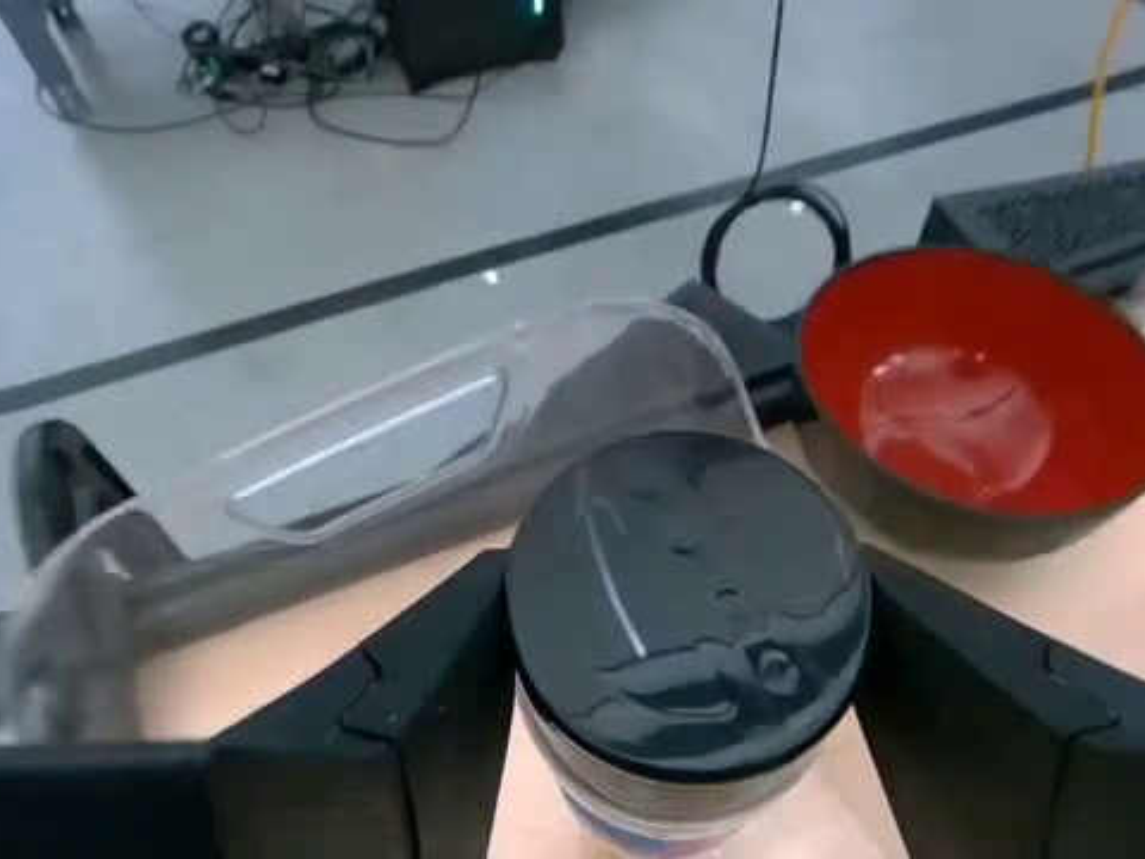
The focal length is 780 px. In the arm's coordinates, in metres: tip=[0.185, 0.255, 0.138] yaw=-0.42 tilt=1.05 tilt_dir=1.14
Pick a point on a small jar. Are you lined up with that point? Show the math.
Small jar: pixel (688, 595)
Spot straight below the gripper: (669, 572)
Offset right in the picture ≈ 0.000 m
Offset up in the picture ≈ -0.015 m
Picture right, in the arm's axes = (cos(yaw), sin(yaw)) = (cos(-0.42), sin(-0.42)) = (0.913, -0.408)
Picture up, in the arm's axes = (-sin(yaw), cos(yaw)) = (0.408, 0.913)
Move = offset right × picture right + offset up × picture up = 0.000 × (0.913, -0.408) + (-0.015) × (0.408, 0.913) = (-0.006, -0.014) m
Target = tip + move = (0.185, 0.255) + (-0.006, -0.014) = (0.179, 0.241) m
Length of the move = √((-0.006)² + (-0.014)²) = 0.015 m
Lined up (within 0.02 m)? 0.015 < 0.02, so yes
